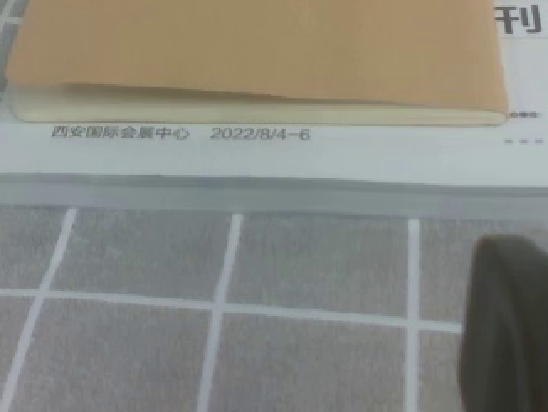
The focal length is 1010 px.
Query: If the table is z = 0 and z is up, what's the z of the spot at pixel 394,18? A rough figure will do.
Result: roughly 0.02m
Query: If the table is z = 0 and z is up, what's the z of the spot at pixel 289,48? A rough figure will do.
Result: roughly 0.02m
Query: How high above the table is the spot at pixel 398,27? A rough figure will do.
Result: roughly 0.02m
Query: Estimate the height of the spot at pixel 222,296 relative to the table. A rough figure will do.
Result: roughly 0.00m
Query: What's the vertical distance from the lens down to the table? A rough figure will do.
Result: roughly 0.22m
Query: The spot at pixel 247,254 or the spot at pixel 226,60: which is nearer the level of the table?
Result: the spot at pixel 247,254
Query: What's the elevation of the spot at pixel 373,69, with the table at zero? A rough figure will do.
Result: roughly 0.02m
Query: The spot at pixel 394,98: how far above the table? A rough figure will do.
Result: roughly 0.02m
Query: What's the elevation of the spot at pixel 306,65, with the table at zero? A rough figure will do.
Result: roughly 0.02m
